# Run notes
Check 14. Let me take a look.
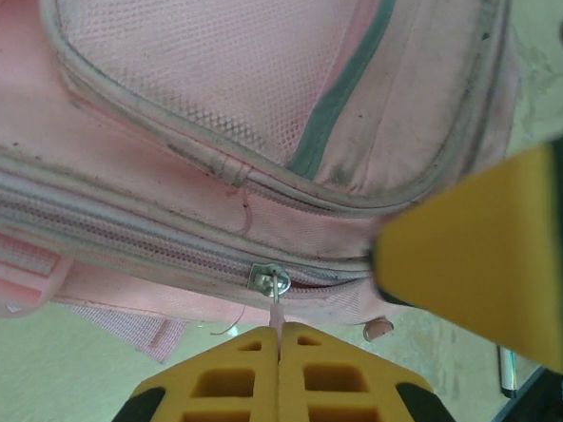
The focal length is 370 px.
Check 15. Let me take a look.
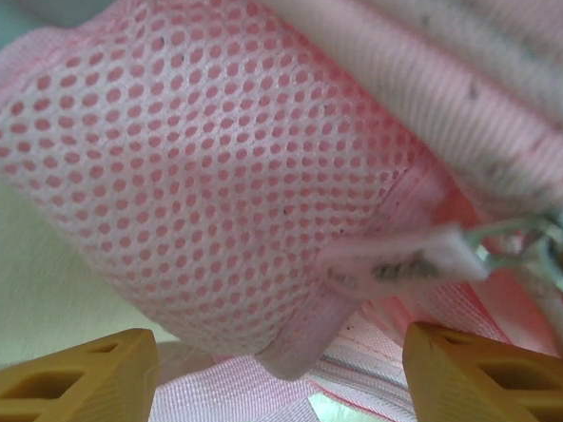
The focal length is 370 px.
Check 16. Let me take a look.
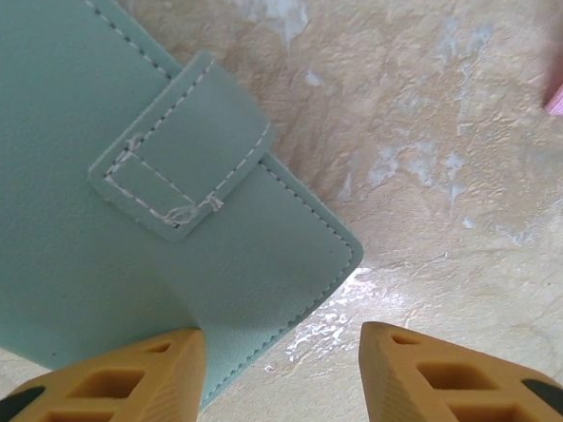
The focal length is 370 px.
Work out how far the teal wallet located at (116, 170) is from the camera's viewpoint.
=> about 68mm
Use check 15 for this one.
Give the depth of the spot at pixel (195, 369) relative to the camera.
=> about 127mm
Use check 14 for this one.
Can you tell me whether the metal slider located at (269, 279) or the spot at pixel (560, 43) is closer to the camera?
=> the metal slider located at (269, 279)
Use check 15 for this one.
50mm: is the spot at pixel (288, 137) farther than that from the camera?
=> yep
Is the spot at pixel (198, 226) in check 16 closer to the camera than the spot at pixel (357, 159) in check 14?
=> yep
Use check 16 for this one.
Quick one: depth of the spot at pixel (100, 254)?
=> about 73mm
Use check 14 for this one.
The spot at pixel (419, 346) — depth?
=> about 276mm
